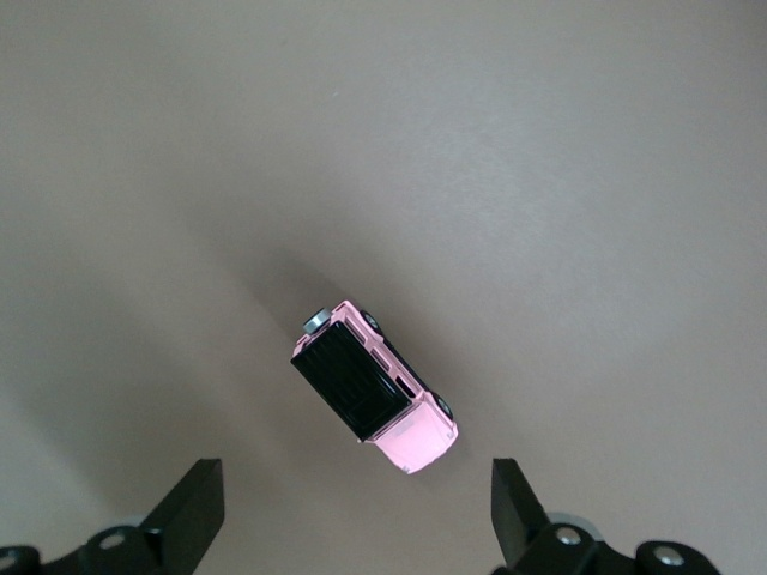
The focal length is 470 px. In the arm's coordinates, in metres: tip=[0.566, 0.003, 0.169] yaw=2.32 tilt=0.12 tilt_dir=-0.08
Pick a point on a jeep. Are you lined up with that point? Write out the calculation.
Jeep: pixel (374, 386)
Spot straight below the gripper: (390, 349)
Error right in the picture ~ -0.009 m
Error up in the picture ~ -0.016 m
Picture right, in the arm's axes = (cos(yaw), sin(yaw)) = (cos(2.32), sin(2.32)) = (-0.681, 0.732)
Picture up, in the arm's axes = (-sin(yaw), cos(yaw)) = (-0.732, -0.681)
Move = error right * picture right + error up * picture up = -0.009 * (-0.681, 0.732) + (-0.016) * (-0.732, -0.681) = (0.018, 0.004) m
Goal = tip + move = (0.566, 0.003) + (0.018, 0.004) = (0.584, 0.007) m
Length of the move = sqrt(0.018**2 + 0.004**2) = 0.018 m
Lined up (within 0.02 m)? 0.018 < 0.02, so yes
